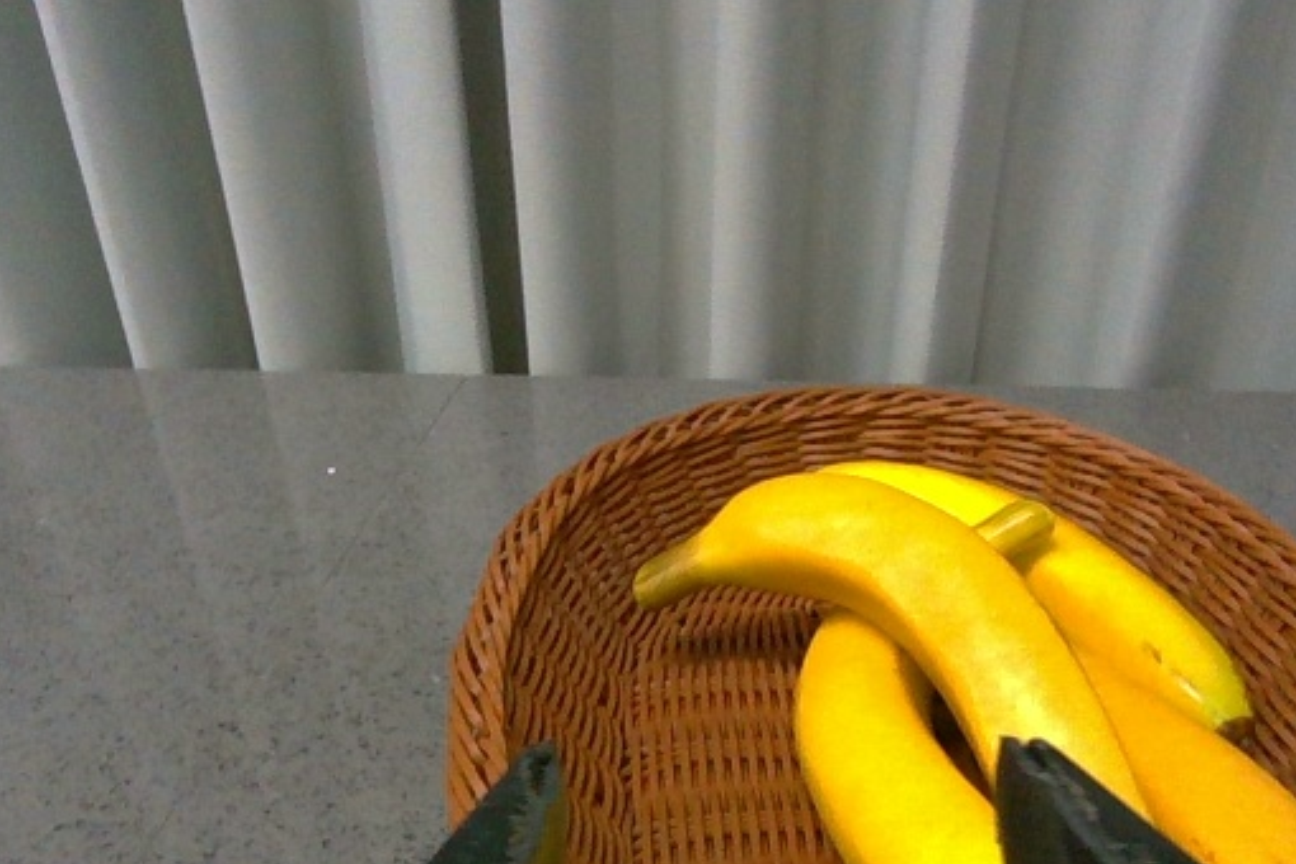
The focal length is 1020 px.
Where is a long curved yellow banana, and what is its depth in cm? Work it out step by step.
Pixel: (905, 819)
Opposite edges: (845, 862), (978, 791)
Size in pixels = √((978 - 845)² + (862 - 791)²) = 151 px
True size ≈ 3.6 cm
Distance = focal length × true size / size in pixels = 1020 × 3.6 / 151 = 24.3 cm
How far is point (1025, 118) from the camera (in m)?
0.583
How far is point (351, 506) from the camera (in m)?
0.480
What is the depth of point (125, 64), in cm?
57.0
